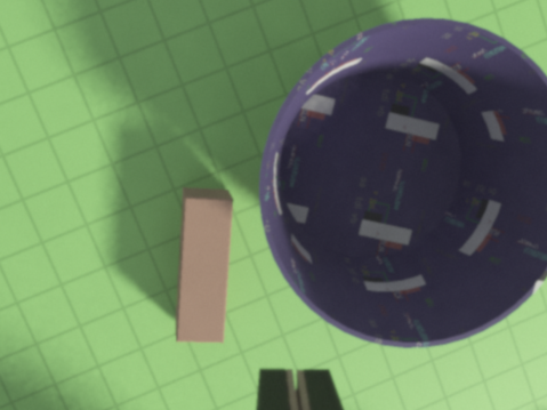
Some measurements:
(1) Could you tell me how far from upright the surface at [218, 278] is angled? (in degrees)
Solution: 90
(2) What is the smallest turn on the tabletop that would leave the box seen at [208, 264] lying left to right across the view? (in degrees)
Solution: 86
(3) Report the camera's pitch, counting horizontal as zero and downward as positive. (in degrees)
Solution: 77
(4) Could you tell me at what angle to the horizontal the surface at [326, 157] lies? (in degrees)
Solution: 0
